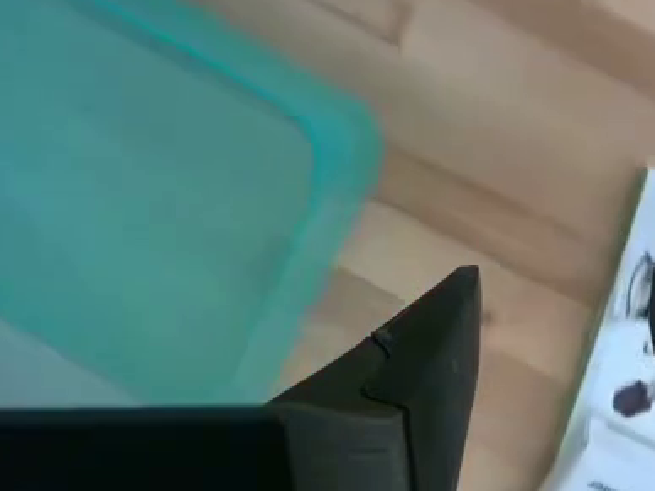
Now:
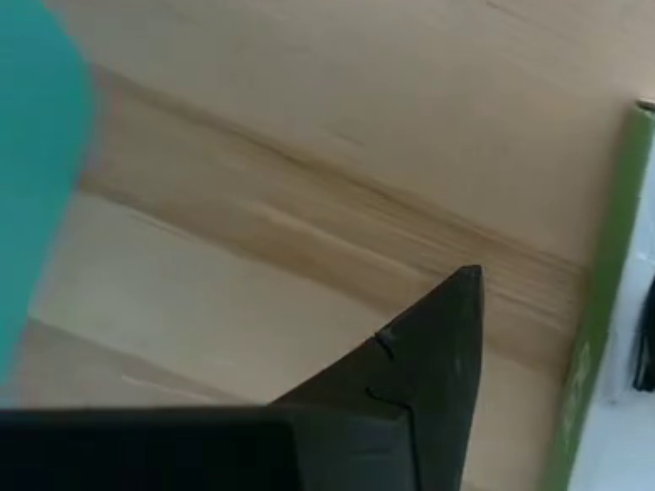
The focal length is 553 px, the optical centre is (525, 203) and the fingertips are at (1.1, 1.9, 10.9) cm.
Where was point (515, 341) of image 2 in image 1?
[566, 284]
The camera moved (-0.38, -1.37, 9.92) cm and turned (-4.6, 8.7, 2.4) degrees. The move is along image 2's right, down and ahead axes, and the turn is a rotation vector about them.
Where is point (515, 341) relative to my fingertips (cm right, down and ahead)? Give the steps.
Match in image 1: (566, 284)
Lens distortion: small
Corrected for the turn = (566, 284) rotated by (4.6, -8.7, -2.4) degrees = (484, 239)
Disparity in y = 239 - 341 = -102 px
Pixels from centre = 239 - 203 = 36 px
Depth = (focal length * move down - pixels from centre * move ahead) / disparity = (553 * (-1.37) - 36 * 9.92) / (-102) = (-757.61 - 357.12) / (-102) = -1114.73 / (-102) = 10.9 cm
Right of the camera = (x - centre x) * depth / focal length = (515 - 525) * 10.9 / 553 = -0.2 cm
Down from the camera = (y - centre y) * depth / focal length = (341 - 203) * 10.9 / 553 = 2.7 cm
Offset = (right, down, depth) - fingertips = (-0.2, 2.7, 10.9) - (1.1, 1.9, 10.9) = (-1.3, 0.8, 0.0) cm
Would closing now pinch that exact spot? yes
